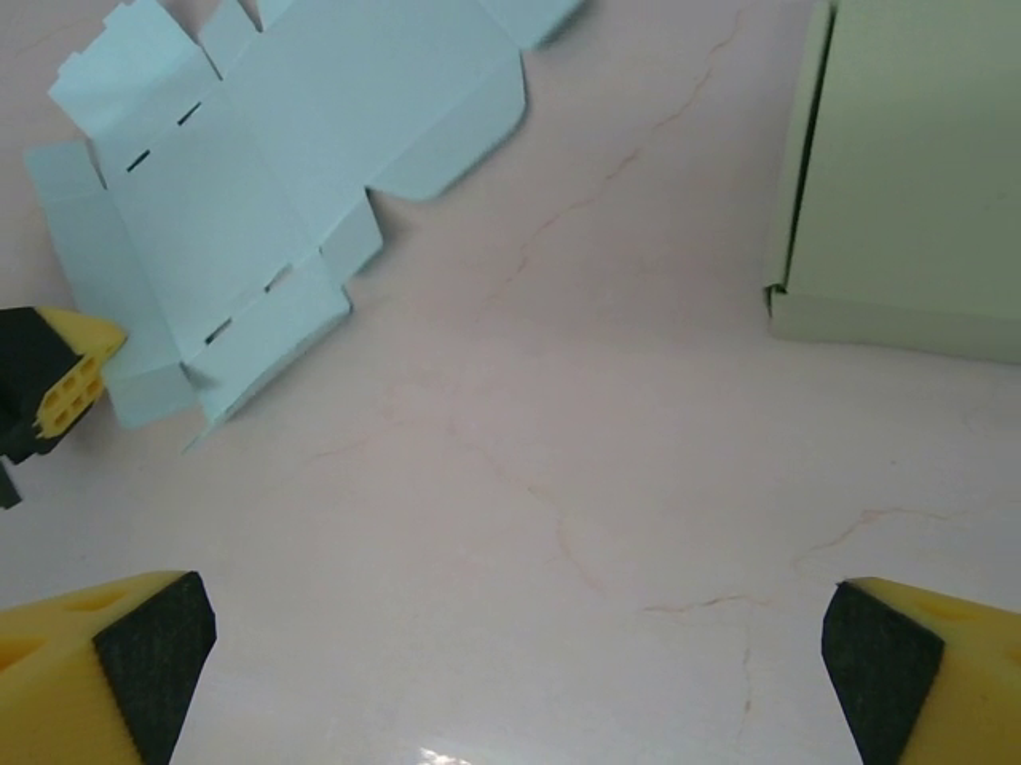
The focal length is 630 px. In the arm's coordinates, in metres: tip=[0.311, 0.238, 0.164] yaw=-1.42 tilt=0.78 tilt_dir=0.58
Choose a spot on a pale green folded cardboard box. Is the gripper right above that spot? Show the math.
Pale green folded cardboard box: at (910, 176)
Spot straight below the gripper: (672, 560)
Gap right in the image ≈ 0.082 m
Gap up in the image ≈ 0.113 m
Image right, in the arm's axes = (cos(yaw), sin(yaw)) = (cos(-1.42), sin(-1.42)) = (0.150, -0.989)
Image up, in the arm's axes = (-sin(yaw), cos(yaw)) = (0.989, 0.150)
Move = gap right · image right + gap up · image up = 0.082 · (0.150, -0.989) + 0.113 · (0.989, 0.150) = (0.124, -0.064) m
New position = tip + move = (0.311, 0.238) + (0.124, -0.064) = (0.435, 0.174) m
Length of the move = √(0.124² + (-0.064)²) = 0.140 m
Lined up (within 0.02 m)? 0.140 ≥ 0.02, so no
